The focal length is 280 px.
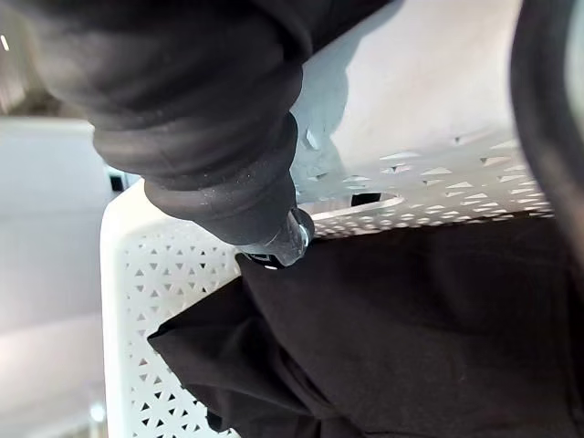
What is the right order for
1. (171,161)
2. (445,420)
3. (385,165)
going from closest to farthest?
(171,161)
(385,165)
(445,420)

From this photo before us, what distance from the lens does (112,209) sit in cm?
16.7

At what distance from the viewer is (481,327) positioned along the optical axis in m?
0.140

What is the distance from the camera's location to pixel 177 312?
19.4 cm

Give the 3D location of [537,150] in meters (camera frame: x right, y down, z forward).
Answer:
(0.056, -0.018, 0.061)

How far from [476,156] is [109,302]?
198mm

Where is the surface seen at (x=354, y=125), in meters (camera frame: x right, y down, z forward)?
(0.018, -0.027, 0.070)

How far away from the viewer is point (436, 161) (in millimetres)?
73

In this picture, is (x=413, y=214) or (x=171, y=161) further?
(x=413, y=214)

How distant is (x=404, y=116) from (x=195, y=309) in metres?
0.168

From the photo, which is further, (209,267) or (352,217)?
(209,267)

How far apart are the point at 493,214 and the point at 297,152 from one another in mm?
120

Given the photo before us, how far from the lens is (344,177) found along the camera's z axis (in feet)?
0.280

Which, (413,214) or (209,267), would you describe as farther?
(209,267)

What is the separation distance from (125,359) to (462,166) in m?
0.201

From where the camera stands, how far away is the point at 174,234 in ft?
0.625

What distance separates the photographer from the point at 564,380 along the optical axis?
0.118 m

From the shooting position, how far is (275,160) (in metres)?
0.063

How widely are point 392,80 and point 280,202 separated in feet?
0.126

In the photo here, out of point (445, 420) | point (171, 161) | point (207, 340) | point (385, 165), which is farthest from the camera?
point (207, 340)

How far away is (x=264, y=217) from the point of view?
7.5 centimetres

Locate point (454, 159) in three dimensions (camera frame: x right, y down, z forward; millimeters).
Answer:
(44, -18, 72)

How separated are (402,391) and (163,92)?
0.549ft
